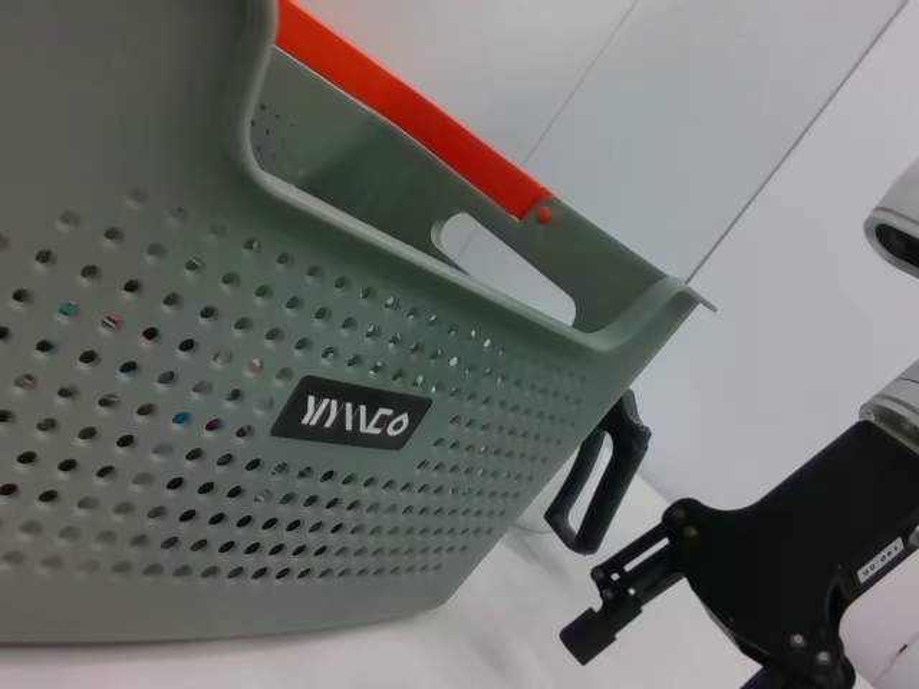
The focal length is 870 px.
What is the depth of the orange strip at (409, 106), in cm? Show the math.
True size ≈ 2.1 cm
Edges: (396, 124), (418, 94)
Size in the image = √((418 - 396)² + (124 - 94)²) = 37 px
Distance from the camera = focal length · true size / size in the image = 870 · 2.1 / 37 = 49.4 cm
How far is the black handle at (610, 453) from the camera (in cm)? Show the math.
True size ≈ 9.9 cm
Edges: (566, 542), (635, 404)
Size in the image = √((635 - 566)² + (542 - 404)²) = 154 px
Distance from the camera = focal length · true size / size in the image = 870 · 9.9 / 154 = 55.9 cm
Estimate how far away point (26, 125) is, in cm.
16.4
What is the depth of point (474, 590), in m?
0.465
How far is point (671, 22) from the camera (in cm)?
66.3
